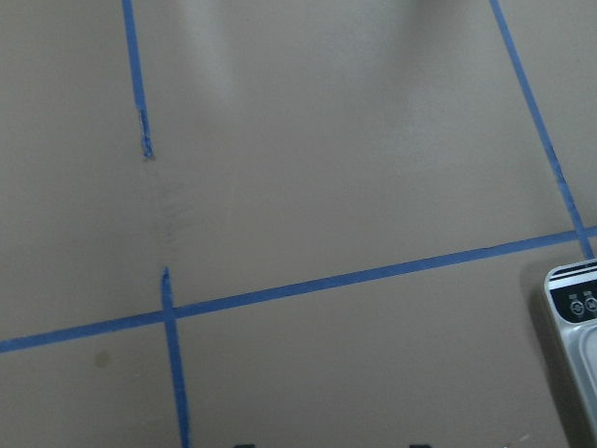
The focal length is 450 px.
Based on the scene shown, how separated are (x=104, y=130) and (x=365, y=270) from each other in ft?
0.930

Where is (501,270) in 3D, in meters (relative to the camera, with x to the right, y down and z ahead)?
(0.192, 0.044, 0.422)

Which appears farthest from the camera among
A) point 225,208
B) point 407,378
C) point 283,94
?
point 283,94

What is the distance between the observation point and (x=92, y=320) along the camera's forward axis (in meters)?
0.387

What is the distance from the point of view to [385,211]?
0.430 m

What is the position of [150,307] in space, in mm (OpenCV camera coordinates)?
(-130, 73, 393)

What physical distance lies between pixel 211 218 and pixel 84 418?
7.78 inches

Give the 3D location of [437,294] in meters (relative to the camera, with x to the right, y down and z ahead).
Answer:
(0.129, 0.065, 0.413)

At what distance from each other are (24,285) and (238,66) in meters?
0.287

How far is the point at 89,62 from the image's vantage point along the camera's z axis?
0.449 meters

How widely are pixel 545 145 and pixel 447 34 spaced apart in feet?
0.521

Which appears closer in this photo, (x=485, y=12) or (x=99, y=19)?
(x=99, y=19)

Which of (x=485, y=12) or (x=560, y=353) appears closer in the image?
(x=560, y=353)

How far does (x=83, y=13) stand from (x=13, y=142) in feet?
0.502

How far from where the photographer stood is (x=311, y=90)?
0.458 metres

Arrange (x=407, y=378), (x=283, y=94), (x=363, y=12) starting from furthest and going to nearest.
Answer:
(x=363, y=12) > (x=283, y=94) > (x=407, y=378)

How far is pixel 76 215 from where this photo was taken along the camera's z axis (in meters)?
0.409

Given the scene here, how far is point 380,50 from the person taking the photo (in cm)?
47.6

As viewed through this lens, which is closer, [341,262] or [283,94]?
[341,262]

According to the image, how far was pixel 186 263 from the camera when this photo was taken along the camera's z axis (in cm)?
40.5

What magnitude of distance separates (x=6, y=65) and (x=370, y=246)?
39.9 cm

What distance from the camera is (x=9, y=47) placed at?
44.7cm

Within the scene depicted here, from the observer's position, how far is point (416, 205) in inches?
17.09
